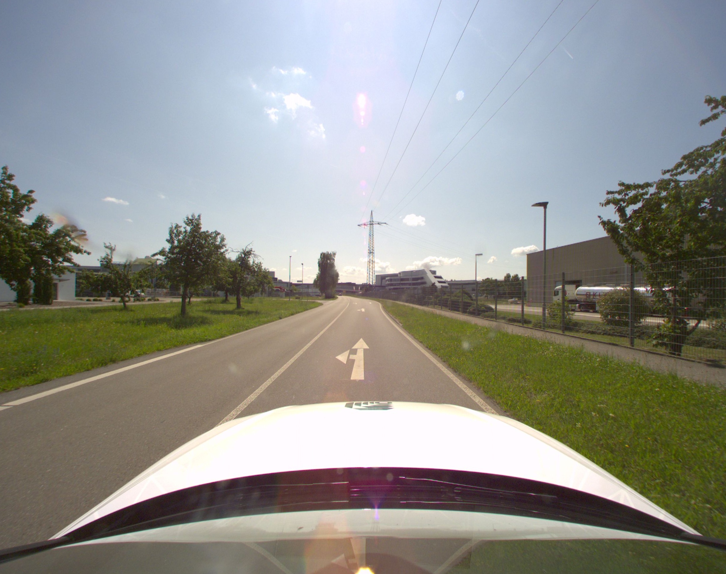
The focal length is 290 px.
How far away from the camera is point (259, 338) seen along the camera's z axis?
10.5m

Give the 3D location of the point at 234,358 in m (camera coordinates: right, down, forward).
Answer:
(-3.16, 1.75, 7.08)

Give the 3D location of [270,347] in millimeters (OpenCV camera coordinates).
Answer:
(-2718, 1769, 8467)

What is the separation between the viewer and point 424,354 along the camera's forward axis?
23.6 ft

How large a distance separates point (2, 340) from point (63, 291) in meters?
43.8

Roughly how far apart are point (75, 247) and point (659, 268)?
23.5 metres

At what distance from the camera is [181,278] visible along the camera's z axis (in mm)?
15296

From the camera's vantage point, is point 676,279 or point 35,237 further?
point 35,237

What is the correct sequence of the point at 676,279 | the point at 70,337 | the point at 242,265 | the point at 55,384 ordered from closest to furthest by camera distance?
the point at 55,384, the point at 676,279, the point at 70,337, the point at 242,265

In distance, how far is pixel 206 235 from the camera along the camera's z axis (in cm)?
1682

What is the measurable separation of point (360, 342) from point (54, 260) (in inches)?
650

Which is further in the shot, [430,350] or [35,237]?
[35,237]

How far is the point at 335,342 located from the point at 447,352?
3.79 meters

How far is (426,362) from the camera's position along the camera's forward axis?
21.1ft

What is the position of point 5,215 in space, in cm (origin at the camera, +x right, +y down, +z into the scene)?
(-1627, -321, 1331)

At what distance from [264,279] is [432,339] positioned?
62.4 ft

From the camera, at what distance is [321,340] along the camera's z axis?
31.5 feet

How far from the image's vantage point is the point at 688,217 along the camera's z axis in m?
6.72

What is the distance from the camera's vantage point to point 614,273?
7986mm

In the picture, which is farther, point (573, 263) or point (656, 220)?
point (573, 263)

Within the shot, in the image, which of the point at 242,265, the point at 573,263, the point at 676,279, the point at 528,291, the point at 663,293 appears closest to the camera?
the point at 663,293

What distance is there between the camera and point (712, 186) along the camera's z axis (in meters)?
6.95

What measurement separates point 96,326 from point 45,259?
7158 millimetres
